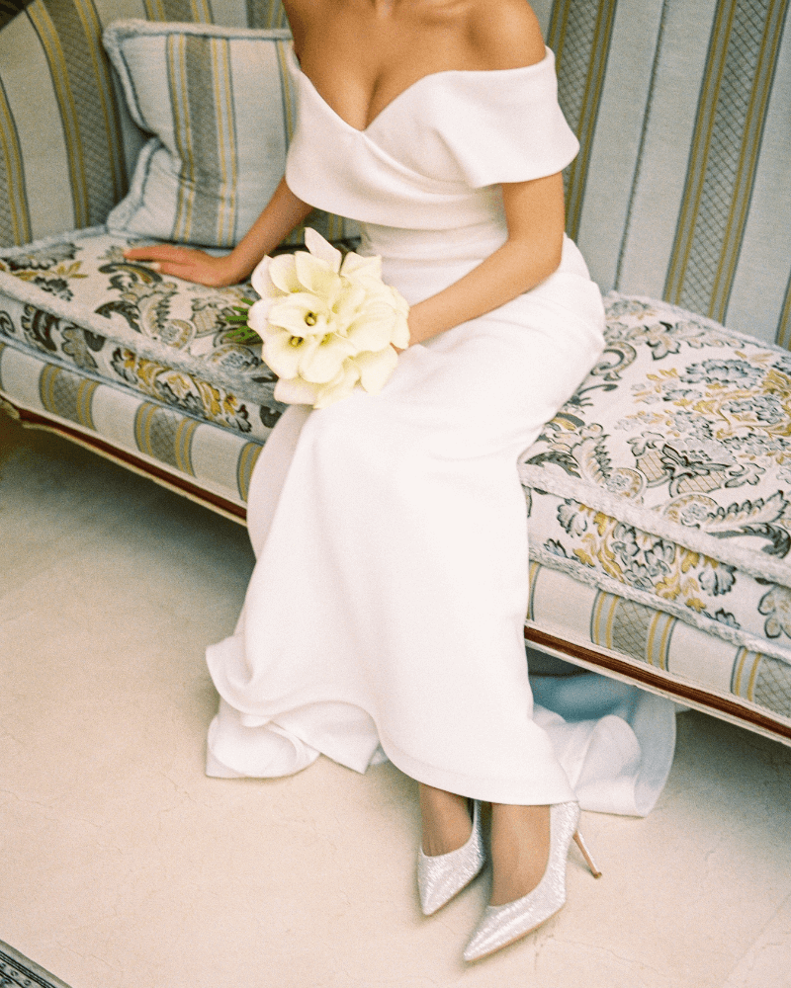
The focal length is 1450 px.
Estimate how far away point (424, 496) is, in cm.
199.3
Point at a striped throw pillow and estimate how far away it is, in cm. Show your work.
Pixel: (201, 127)
Edge pixels: (201, 244), (203, 25)
Apparent size = √((203 - 201)² + (244 - 25)²) = 219 px
True size ≈ 40.0 cm
Depth = focal length · true size / apparent size = 1450 · 40.0 / 219 = 264.8 cm
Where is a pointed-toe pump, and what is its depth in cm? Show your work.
Pixel: (539, 898)
Edge pixels: (478, 959), (578, 805)
Apparent size = √((578 - 478)² + (959 - 805)²) = 184 px
True size ≈ 25.1 cm
Depth = focal length · true size / apparent size = 1450 · 25.1 / 184 = 197.8 cm
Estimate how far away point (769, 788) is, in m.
2.23
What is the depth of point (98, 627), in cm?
252.6
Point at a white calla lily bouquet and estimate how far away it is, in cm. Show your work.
Pixel: (327, 323)
Edge pixels: (294, 254), (367, 390)
Apparent size = √((367 - 294)² + (390 - 254)²) = 154 px
True size ≈ 21.5 cm
Depth = focal length · true size / apparent size = 1450 · 21.5 / 154 = 202.4 cm
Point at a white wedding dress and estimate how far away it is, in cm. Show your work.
Pixel: (426, 489)
Edge pixels: (420, 780), (438, 74)
Apparent size = √((438 - 420)² + (780 - 74)²) = 706 px
True size ≈ 103.7 cm
Depth = focal length · true size / apparent size = 1450 · 103.7 / 706 = 213.0 cm
